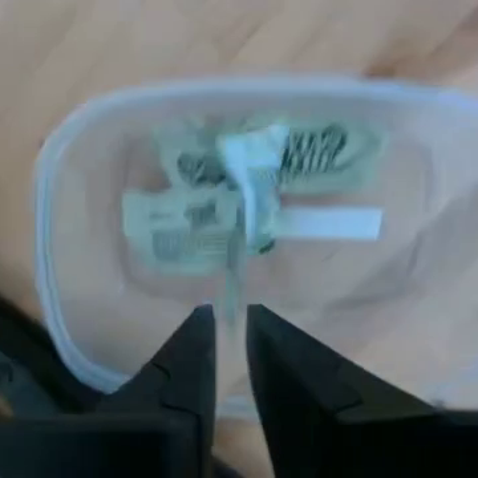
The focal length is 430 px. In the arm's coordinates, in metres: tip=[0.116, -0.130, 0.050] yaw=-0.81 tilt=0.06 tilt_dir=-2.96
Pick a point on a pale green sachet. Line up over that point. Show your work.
Pale green sachet: pixel (234, 199)
Spot straight below the gripper: (220, 242)
Offset right in the picture: about 0.004 m
Offset up in the picture: about 0.017 m
Picture right, in the arm's axes = (cos(yaw), sin(yaw)) = (cos(-0.81), sin(-0.81)) = (0.689, -0.724)
Picture up, in the arm's axes = (-sin(yaw), cos(yaw)) = (0.724, 0.689)
Move = offset right * picture right + offset up * picture up = 0.004 * (0.689, -0.724) + 0.017 * (0.724, 0.689) = (0.015, 0.009) m
New position = tip + move = (0.116, -0.130) + (0.015, 0.009) = (0.131, -0.121) m
Length of the move = sqrt(0.015^2 + 0.009^2) = 0.017 m
Lined up before the move (within 0.02 m)? 0.017 < 0.02, so yes
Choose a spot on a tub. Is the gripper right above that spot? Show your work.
Tub: pixel (77, 319)
Spot straight below the gripper: (220, 242)
Offset right in the picture: about -0.059 m
Offset up in the picture: about -0.040 m
Picture right, in the arm's axes = (cos(yaw), sin(yaw)) = (cos(-0.81), sin(-0.81)) = (0.689, -0.724)
Picture up, in the arm's axes = (-sin(yaw), cos(yaw)) = (0.724, 0.689)
Move = offset right * picture right + offset up * picture up = -0.059 * (0.689, -0.724) + (-0.040) * (0.724, 0.689) = (-0.070, 0.015) m
New position = tip + move = (0.116, -0.130) + (-0.070, 0.015) = (0.046, -0.115) m
Length of the move = sqrt((-0.070)^2 + 0.015^2) = 0.072 m
Lined up (within 0.02 m)? 0.072 >= 0.02, so no
